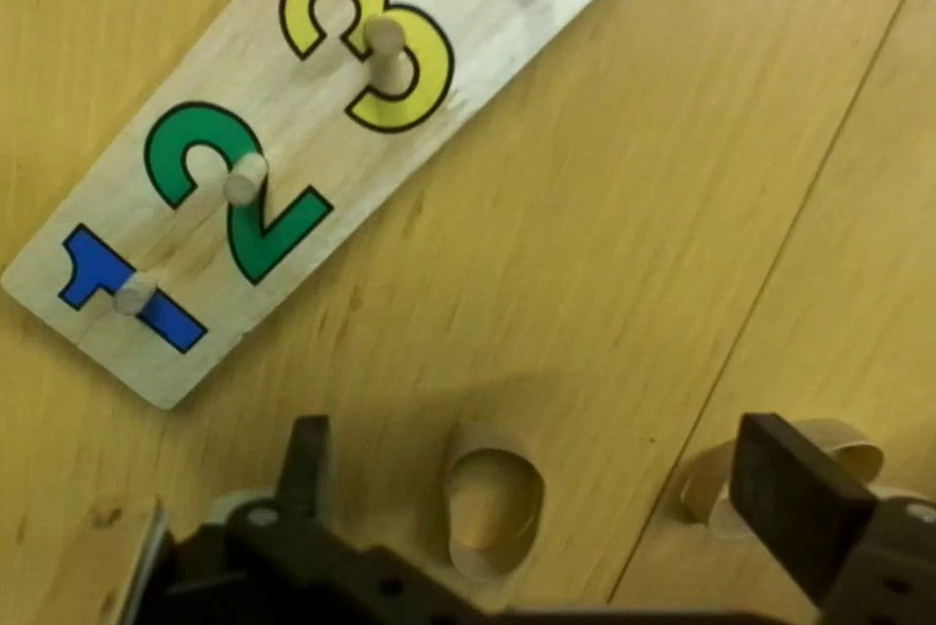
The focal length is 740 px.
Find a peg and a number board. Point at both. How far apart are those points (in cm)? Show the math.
Peg: pixel (249, 173), depth ≈ 16.7 cm
Number board: pixel (280, 92), depth ≈ 16.5 cm
Gap in the image plane ≈ 1.9 cm
Depth gap = 16.7 - 16.5 = 0.2 cm
Distance = sqrt(gap in the image plane^2 + depth gap^2) = sqrt(1.9^2 + 0.2^2) = 1.9 cm
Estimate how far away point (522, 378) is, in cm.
20.8
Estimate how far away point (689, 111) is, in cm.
17.9
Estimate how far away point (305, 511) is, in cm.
11.8
